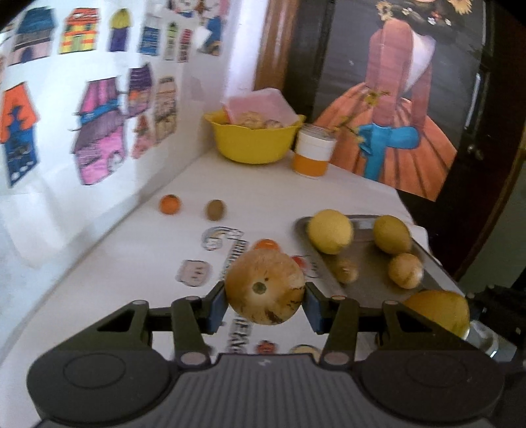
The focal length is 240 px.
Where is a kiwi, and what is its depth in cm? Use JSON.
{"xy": [216, 209], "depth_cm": 32.3}
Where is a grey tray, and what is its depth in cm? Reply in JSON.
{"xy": [368, 273], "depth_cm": 28.9}
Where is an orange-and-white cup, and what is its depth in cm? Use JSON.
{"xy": [314, 154], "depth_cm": 48.2}
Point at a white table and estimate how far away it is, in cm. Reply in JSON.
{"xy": [138, 263], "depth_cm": 23.9}
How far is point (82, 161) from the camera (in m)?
0.19
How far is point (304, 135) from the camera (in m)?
0.47
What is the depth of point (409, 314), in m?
0.08
